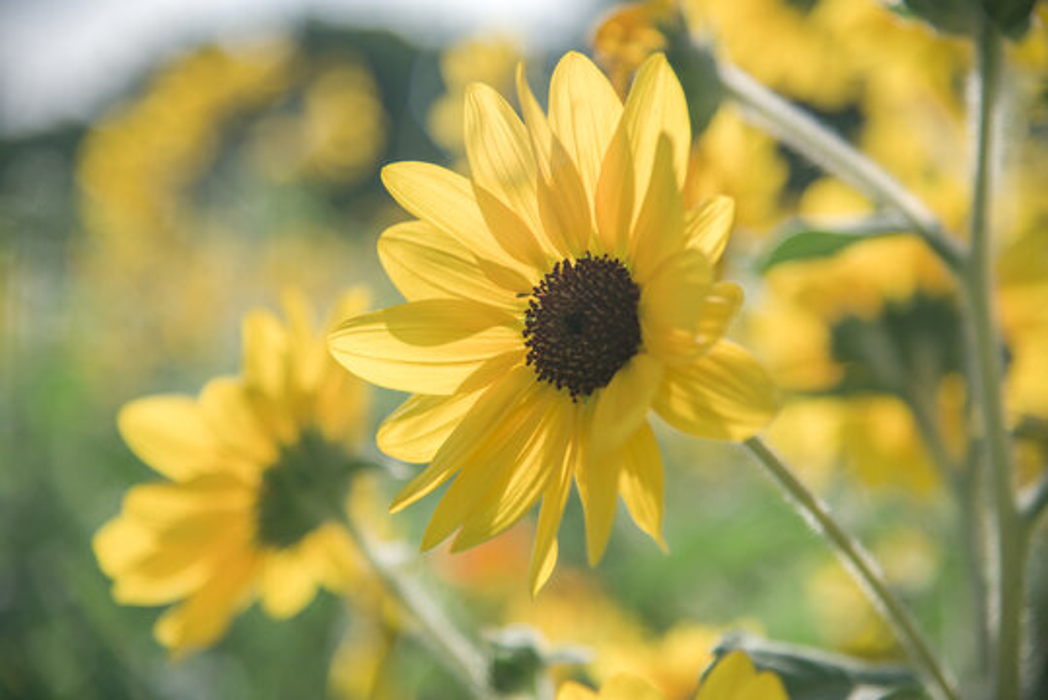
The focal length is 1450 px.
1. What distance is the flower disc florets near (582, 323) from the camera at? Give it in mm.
232 mm
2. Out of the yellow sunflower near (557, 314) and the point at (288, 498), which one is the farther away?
the point at (288, 498)
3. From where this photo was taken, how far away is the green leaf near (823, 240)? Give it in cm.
23.8 cm
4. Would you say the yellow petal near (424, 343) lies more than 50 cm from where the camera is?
nope
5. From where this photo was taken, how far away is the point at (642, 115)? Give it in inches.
8.0 in
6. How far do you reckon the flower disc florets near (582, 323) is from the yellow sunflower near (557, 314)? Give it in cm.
0.5 cm
